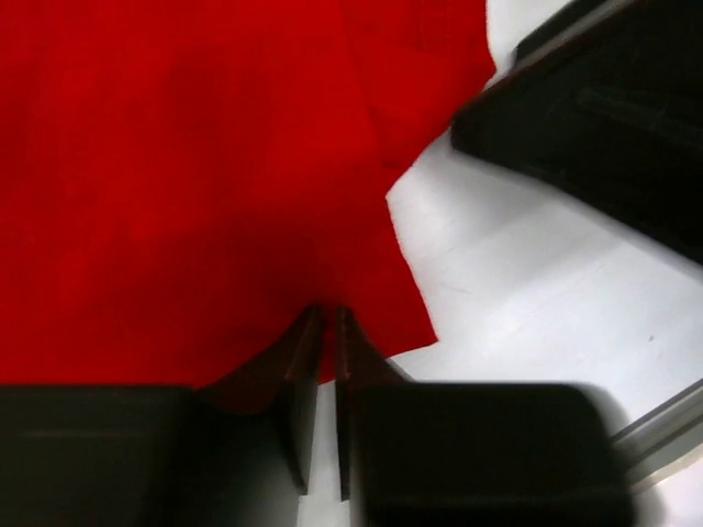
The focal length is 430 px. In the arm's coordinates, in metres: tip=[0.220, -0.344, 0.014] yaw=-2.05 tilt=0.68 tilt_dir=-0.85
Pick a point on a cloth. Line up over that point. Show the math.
Cloth: at (203, 154)
Spot straight below the gripper: (325, 312)
Error right in the image ≈ -0.038 m
Error up in the image ≈ 0.055 m
Image right, in the arm's axes = (cos(yaw), sin(yaw)) = (cos(-2.05), sin(-2.05)) = (-0.461, -0.887)
Image up, in the arm's axes = (-sin(yaw), cos(yaw)) = (0.887, -0.461)
Move = error right · image right + error up · image up = -0.038 · (-0.461, -0.887) + 0.055 · (0.887, -0.461) = (0.066, 0.008) m
Target = tip + move = (0.220, -0.344) + (0.066, 0.008) = (0.286, -0.336) m
Distance to move = √(0.066² + 0.008²) = 0.066 m
Lined up to begin with (within 0.02 m)? 0.066 ≥ 0.02, so no
